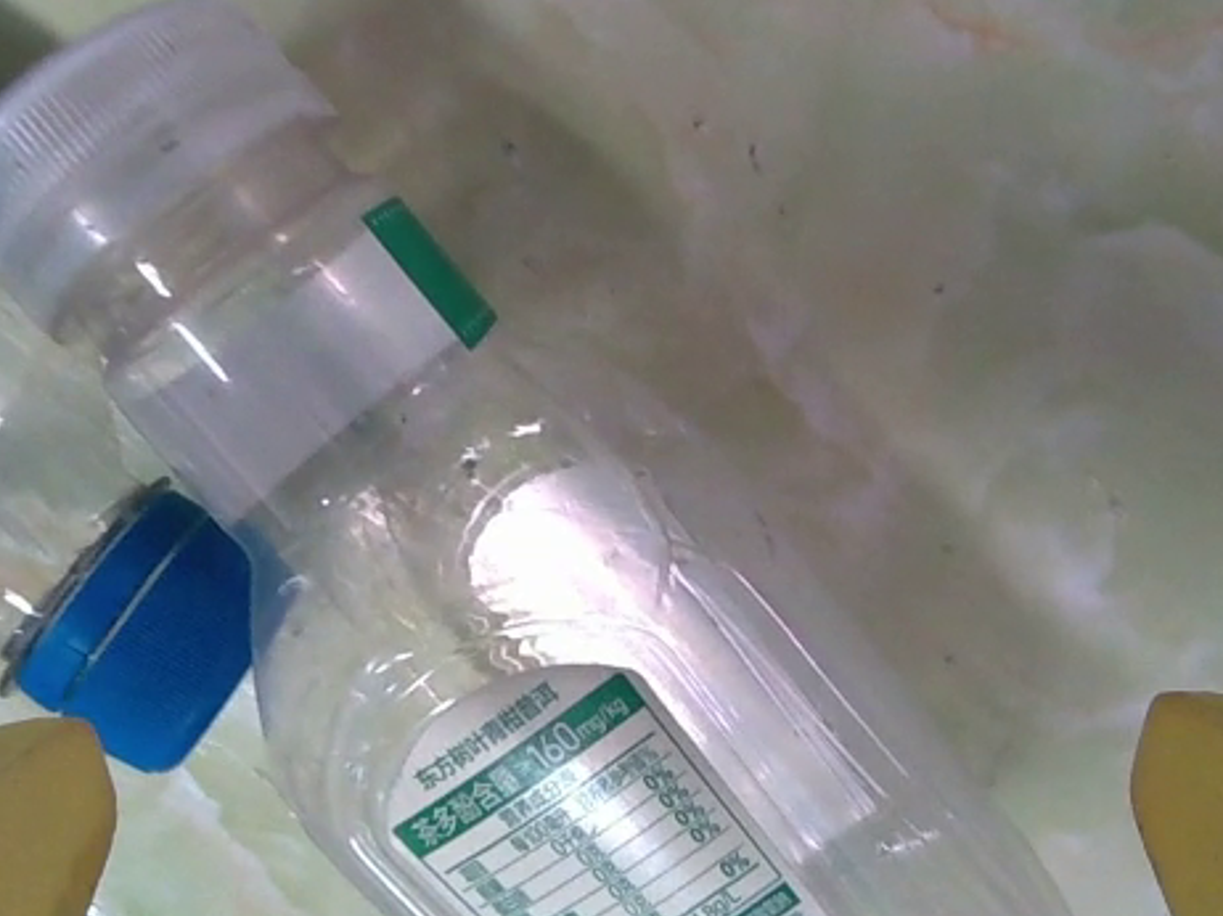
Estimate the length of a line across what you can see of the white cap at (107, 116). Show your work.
Real span ~ 1.8 cm
Edges: (60, 53), (174, 205)
Span in the image = sqrt((174 - 60)**2 + (205 - 53)**2) = 190 px
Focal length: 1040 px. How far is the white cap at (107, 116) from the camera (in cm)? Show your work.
Distance = focal length * real span / span in the image = 1040 * 1.8 / 190 = 9.9 cm
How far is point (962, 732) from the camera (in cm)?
16.4
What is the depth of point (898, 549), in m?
0.157
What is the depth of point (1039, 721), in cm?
16.3
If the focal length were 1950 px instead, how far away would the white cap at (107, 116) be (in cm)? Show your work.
Distance = focal length * real span / span in the image = 1950 * 1.8 / 190 = 18.5 cm
